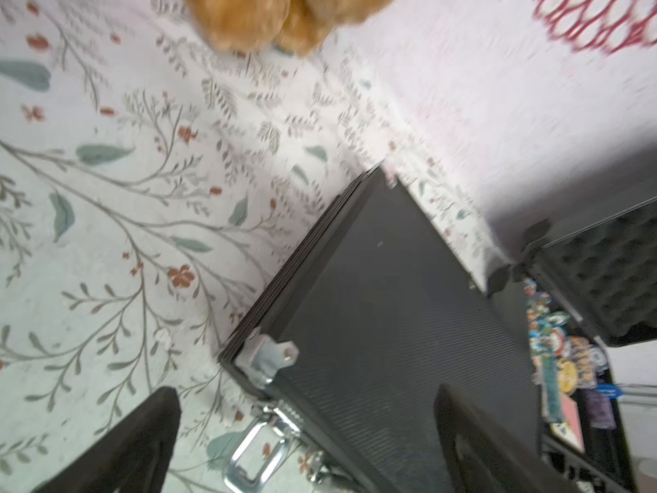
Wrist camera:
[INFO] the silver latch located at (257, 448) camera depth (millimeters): 178
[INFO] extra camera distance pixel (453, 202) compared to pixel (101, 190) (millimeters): 256
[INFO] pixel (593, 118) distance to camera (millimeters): 375
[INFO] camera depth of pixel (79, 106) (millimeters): 169
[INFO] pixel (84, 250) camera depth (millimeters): 151
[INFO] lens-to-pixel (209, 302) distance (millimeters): 184
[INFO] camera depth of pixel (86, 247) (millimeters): 152
